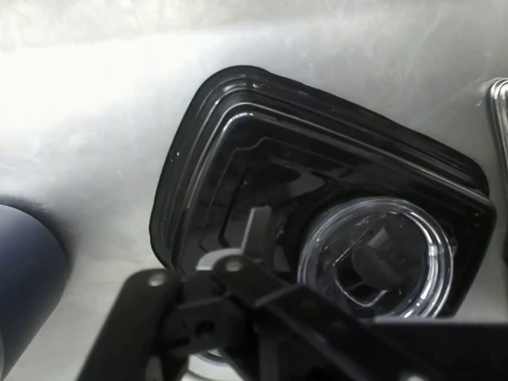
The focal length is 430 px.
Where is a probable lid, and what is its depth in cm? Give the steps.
Position in the image: (375, 262)
Edge pixels: (300, 257), (451, 257)
Size in the image = 451 - 300 = 151 px
Real size ≈ 9.8 cm
Distance from the camera = focal length * real size / size in the image = 430 * 9.8 / 151 = 27.9 cm
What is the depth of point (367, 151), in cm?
26.1
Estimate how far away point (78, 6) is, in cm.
24.0
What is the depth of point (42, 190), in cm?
26.2
